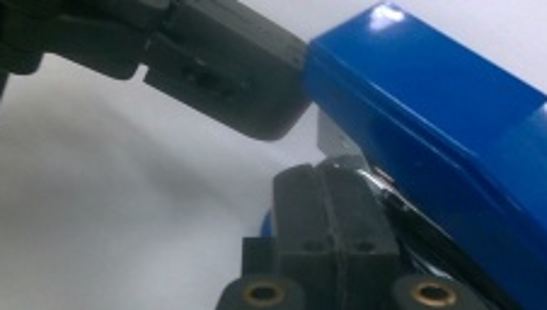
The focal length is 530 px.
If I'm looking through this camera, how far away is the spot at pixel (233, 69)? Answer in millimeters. around 121 mm
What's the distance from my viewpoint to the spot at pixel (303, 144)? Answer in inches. around 6.6 in
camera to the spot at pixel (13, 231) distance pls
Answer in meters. around 0.153 m
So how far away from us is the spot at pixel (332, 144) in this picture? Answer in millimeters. around 110 mm
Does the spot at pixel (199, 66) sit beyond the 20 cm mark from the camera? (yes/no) no
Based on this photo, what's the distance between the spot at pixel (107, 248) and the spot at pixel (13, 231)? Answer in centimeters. around 3.1 cm
